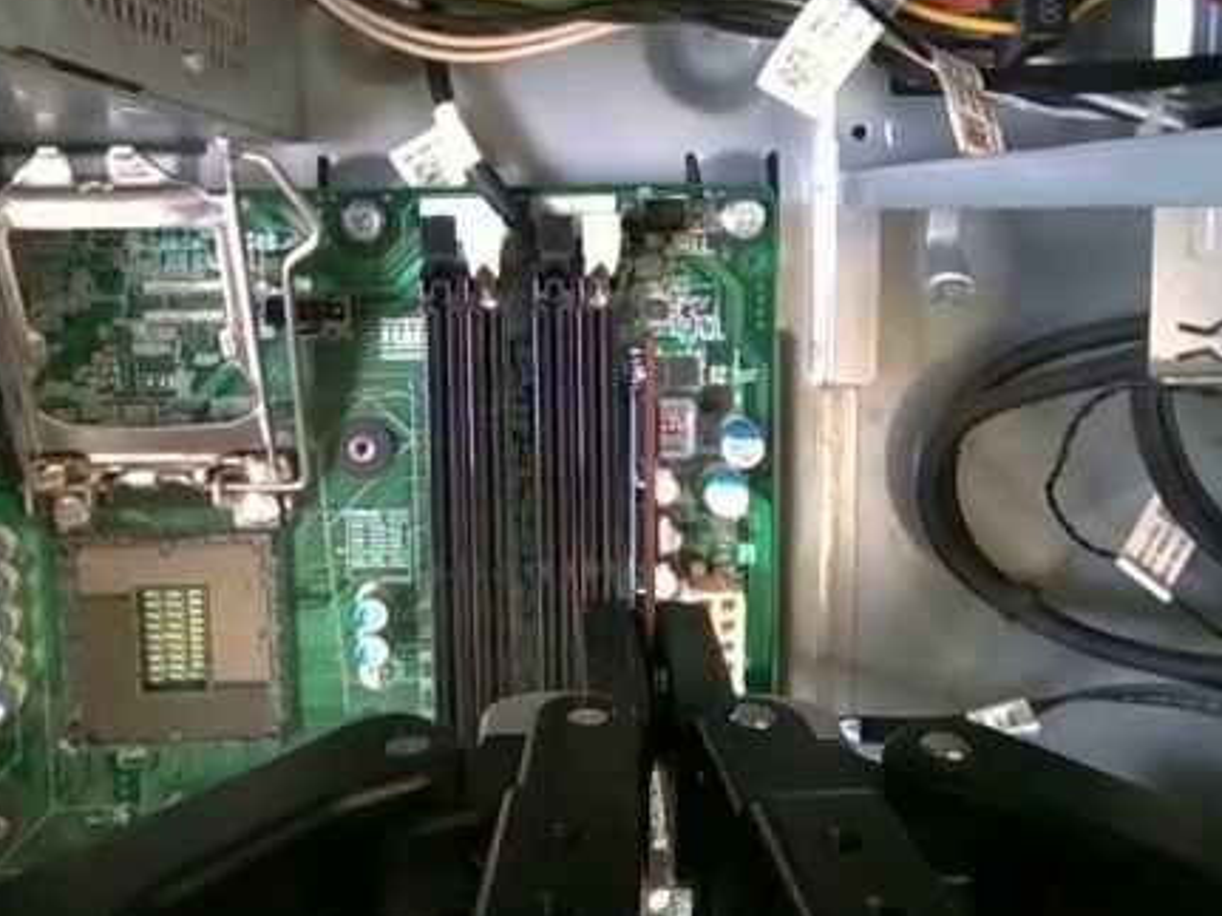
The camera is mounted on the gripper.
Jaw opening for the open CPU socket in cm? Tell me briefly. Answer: Close to 4.0 centimeters.
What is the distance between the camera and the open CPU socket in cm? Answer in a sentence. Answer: Its depth is about 21.7 centimeters.
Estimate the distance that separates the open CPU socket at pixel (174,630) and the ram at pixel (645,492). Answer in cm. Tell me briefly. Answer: About 9.5 centimeters apart.
